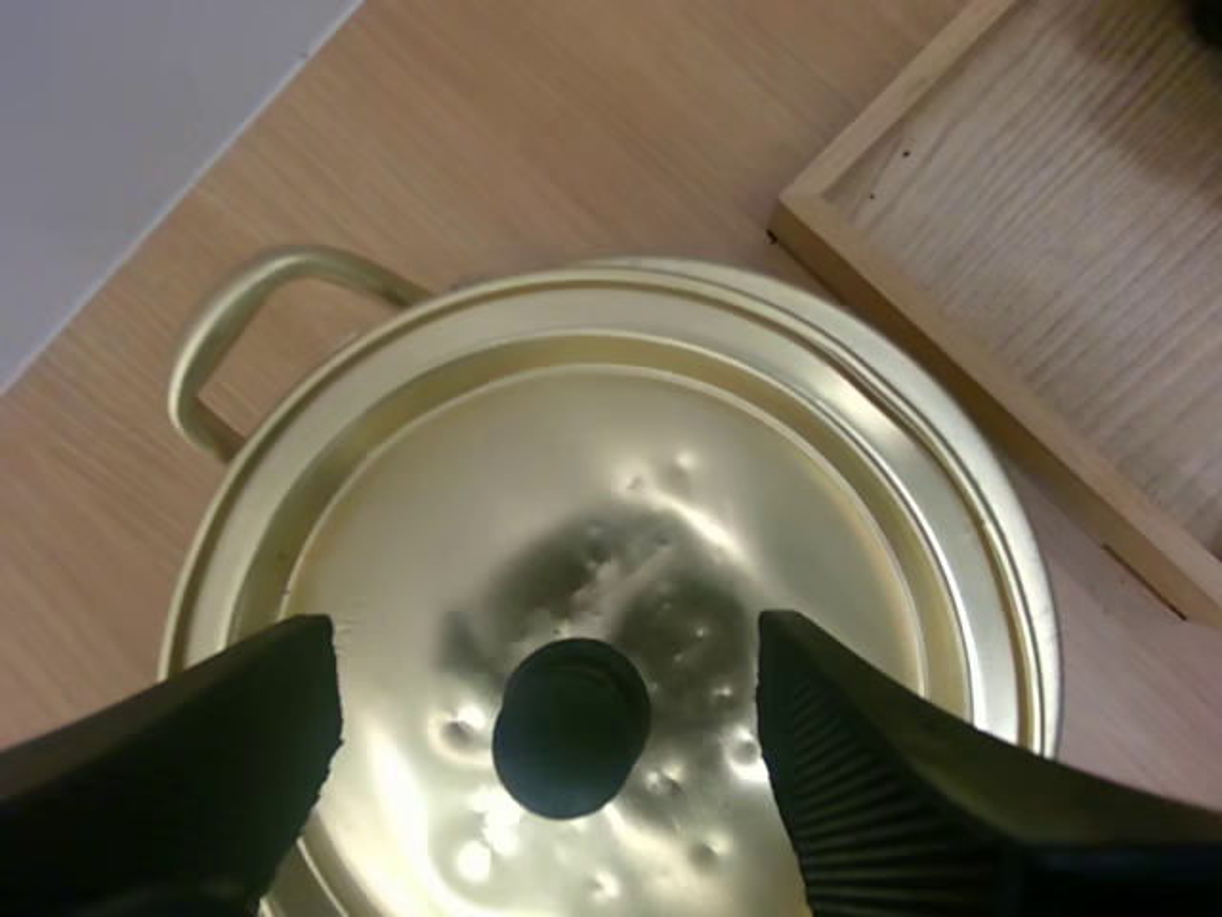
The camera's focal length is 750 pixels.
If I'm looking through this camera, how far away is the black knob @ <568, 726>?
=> 4.7 in.
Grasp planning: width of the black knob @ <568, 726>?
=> 1.0 in.
